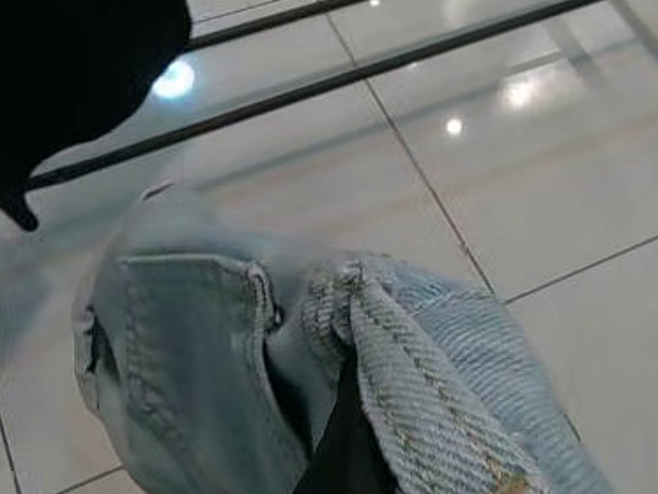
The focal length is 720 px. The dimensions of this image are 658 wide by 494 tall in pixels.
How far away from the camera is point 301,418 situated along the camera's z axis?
0.384 feet

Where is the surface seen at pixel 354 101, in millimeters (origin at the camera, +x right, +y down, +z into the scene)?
(34, -189, 938)

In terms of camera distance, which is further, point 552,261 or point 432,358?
point 552,261

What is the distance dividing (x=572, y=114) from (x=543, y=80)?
6.3 cm

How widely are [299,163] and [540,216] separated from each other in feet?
0.99

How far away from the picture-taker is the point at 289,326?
0.11m

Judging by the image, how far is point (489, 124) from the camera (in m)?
0.93

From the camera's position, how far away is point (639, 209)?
0.88m

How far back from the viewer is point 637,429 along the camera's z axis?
767mm

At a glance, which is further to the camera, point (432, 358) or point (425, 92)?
point (425, 92)

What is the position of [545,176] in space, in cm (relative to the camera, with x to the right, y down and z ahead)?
(27.4, -9.0, 89.5)

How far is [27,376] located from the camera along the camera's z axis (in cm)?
73.1

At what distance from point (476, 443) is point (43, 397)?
735 mm

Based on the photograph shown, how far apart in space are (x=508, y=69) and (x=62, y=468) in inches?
28.85

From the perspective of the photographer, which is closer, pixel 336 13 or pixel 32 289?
pixel 32 289

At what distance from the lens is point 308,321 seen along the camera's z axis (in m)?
0.10

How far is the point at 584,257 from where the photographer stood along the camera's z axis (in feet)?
2.78
